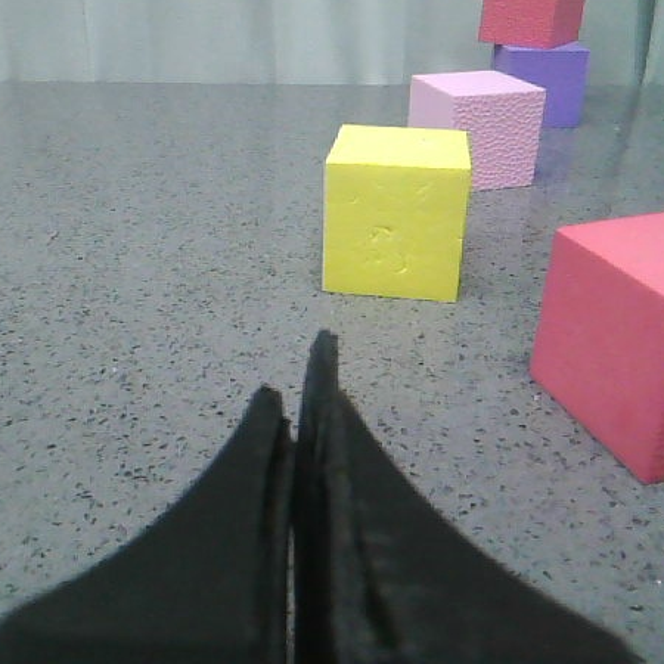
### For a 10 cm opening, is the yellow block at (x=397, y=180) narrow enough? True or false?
true

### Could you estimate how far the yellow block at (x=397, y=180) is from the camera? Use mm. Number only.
298

